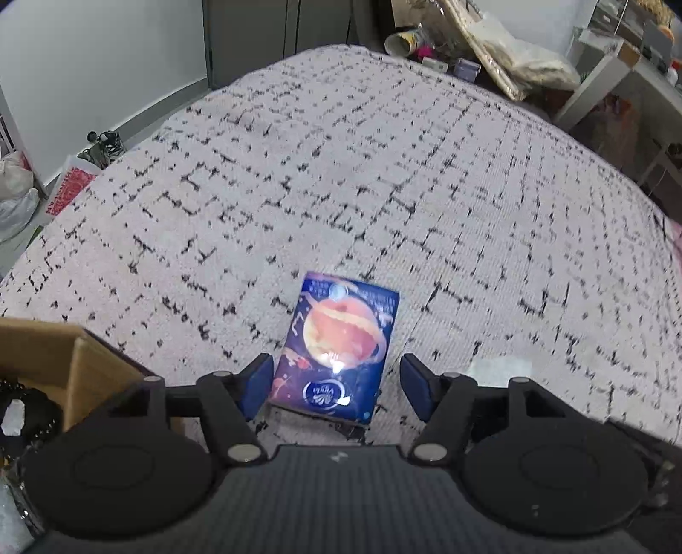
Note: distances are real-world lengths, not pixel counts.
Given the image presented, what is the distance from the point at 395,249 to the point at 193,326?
13.8 centimetres

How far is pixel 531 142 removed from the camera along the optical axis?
33.9 cm

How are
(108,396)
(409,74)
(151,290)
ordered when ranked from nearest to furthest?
(108,396) → (151,290) → (409,74)

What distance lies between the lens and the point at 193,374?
0.161 metres

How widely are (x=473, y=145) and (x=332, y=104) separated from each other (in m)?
0.164

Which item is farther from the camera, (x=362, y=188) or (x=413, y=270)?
(x=362, y=188)

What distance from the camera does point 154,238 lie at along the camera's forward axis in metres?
0.205

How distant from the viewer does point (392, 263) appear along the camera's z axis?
202 millimetres

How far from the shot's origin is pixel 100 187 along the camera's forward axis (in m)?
0.216

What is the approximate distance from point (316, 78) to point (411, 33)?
414 millimetres

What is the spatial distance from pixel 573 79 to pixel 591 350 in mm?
616

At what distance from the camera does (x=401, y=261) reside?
0.203 metres

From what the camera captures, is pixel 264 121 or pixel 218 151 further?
pixel 264 121

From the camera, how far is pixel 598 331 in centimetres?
18.3

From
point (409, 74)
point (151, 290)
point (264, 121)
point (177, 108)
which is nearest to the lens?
point (151, 290)

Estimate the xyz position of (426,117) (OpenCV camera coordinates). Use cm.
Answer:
(10.3, -19.5, 32.6)

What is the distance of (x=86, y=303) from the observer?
0.566ft

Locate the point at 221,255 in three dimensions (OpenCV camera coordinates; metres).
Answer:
(-0.079, -0.020, 0.204)

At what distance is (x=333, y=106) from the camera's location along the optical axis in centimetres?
31.1

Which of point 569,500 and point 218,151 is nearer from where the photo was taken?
point 569,500

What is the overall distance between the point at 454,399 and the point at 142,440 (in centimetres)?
8.2

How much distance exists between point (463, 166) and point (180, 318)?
0.276 meters

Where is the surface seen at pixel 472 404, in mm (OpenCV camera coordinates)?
(38, 34, 80)
